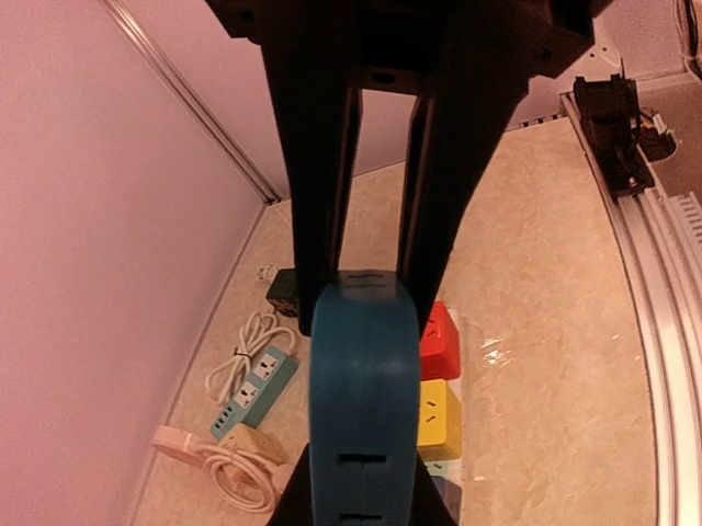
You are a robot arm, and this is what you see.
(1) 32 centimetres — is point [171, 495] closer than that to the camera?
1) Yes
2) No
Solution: 2)
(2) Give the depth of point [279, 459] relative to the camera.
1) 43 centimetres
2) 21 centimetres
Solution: 1)
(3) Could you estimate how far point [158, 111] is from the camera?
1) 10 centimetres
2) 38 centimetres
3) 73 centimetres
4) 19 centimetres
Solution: 3)
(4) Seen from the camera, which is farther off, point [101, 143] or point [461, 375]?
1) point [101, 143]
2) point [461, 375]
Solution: 1)
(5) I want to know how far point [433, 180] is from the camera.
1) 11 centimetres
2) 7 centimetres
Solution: 2)
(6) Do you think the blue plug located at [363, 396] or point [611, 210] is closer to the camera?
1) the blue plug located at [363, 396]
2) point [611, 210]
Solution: 1)
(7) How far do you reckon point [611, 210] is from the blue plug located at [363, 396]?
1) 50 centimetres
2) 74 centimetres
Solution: 1)
